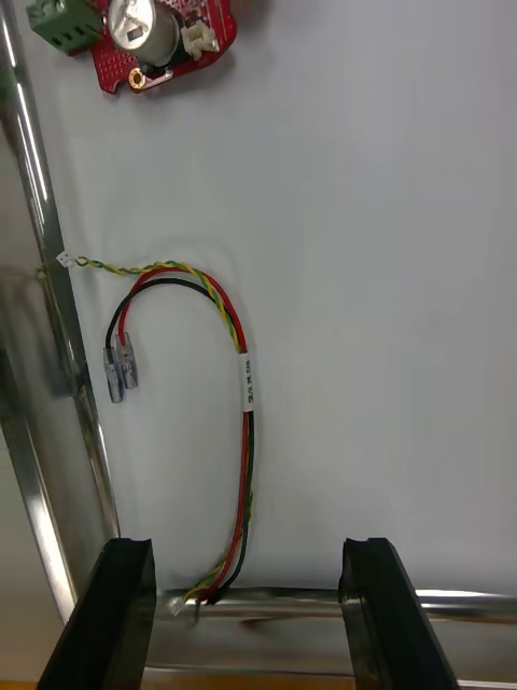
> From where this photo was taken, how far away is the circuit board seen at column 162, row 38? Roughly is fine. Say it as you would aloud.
Twelve centimetres
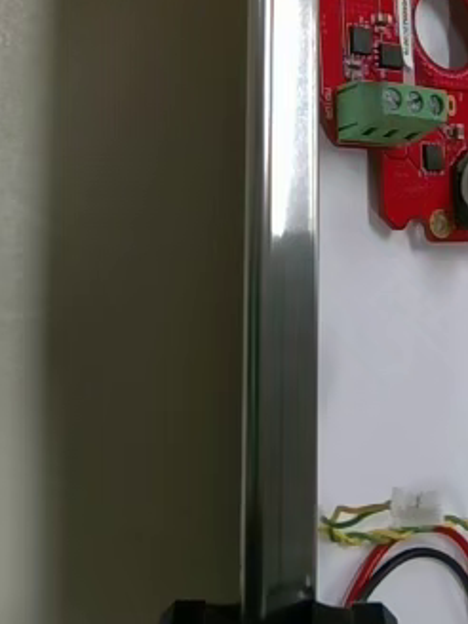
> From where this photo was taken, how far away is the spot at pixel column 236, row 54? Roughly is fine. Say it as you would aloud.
Sixteen centimetres
